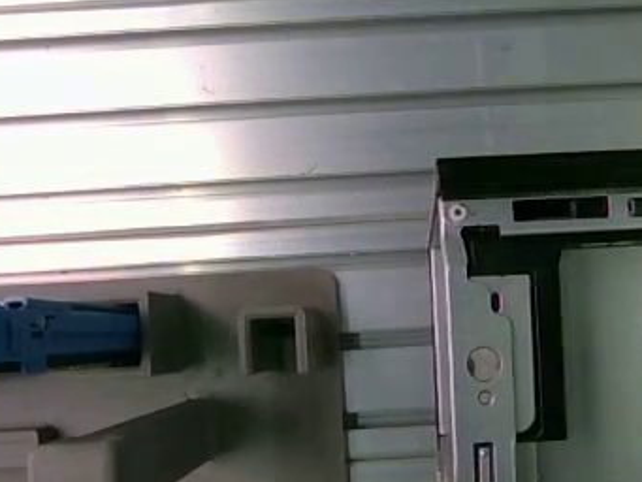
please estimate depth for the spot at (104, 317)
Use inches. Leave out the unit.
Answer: 12.2
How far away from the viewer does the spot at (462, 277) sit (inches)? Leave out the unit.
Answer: 7.8
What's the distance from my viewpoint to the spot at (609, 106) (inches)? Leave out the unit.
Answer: 14.5
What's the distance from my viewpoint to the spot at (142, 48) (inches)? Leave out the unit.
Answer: 15.8
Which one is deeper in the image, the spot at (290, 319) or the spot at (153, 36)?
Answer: spot at (153, 36)
